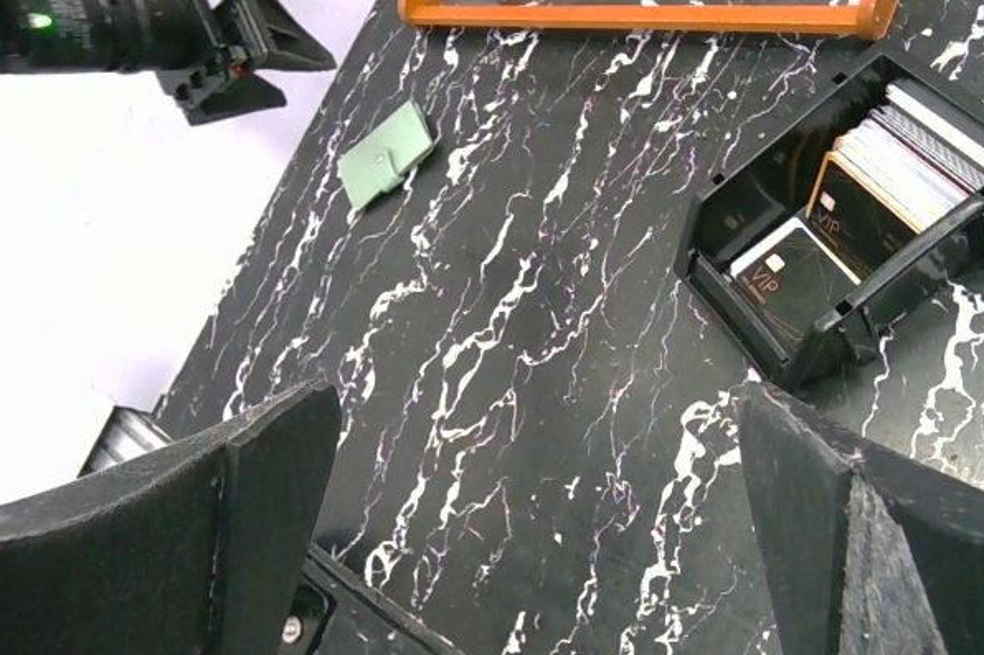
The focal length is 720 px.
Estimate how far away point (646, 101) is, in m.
0.582
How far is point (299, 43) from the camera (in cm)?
52.9
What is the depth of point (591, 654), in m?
0.439
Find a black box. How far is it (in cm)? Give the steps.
Pixel: (752, 200)
Endpoints: (793, 126), (932, 293)
Size in the image = √((932 − 793)² + (293 − 126)²) = 217 px
True size ≈ 12.5 cm
Distance = focal length × true size / size in the image = 720 × 12.5 / 217 = 41.5 cm
